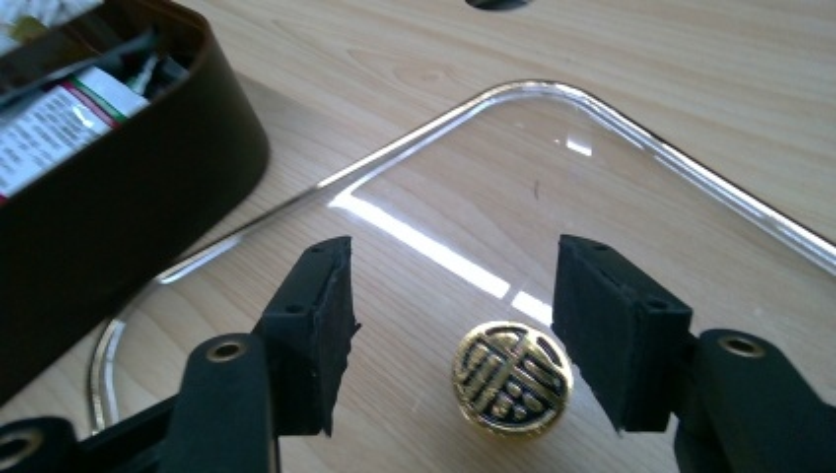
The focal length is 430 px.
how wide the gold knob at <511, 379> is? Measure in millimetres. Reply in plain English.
The width of the gold knob at <511, 379> is 40 mm.
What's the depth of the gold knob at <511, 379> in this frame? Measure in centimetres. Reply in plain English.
From the lens, the gold knob at <511, 379> is about 14.5 cm away.
